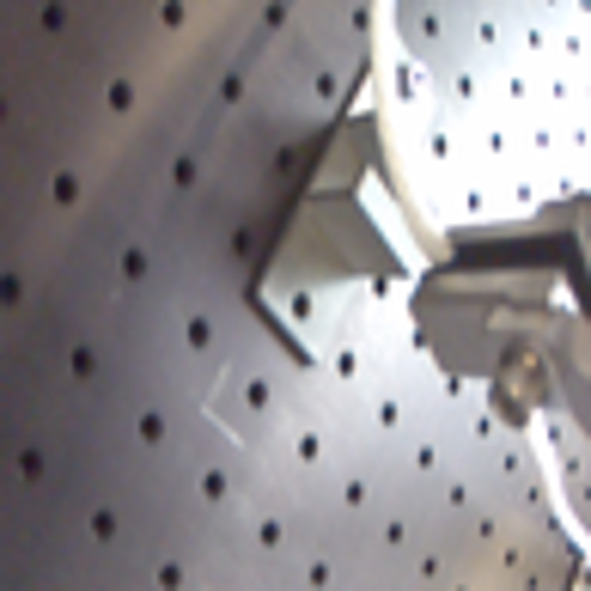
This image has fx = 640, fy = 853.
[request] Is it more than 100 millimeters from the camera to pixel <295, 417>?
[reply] Yes
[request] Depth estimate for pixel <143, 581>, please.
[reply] Around 175 millimeters
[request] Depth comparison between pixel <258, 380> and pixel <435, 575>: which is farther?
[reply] Pixel <435, 575>
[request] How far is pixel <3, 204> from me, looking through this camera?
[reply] Around 150 millimeters
